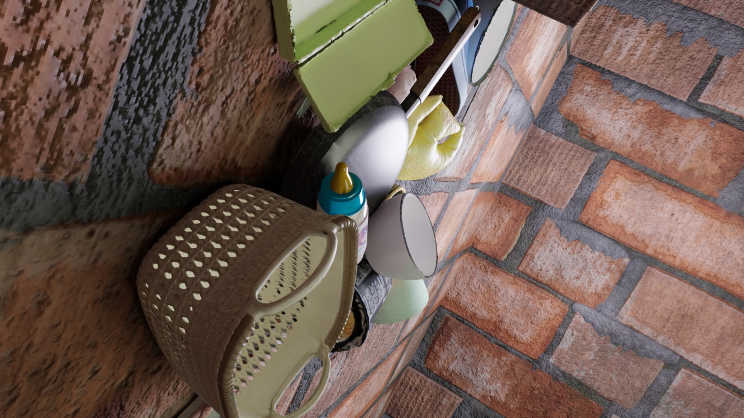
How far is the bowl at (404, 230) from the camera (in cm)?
69.6
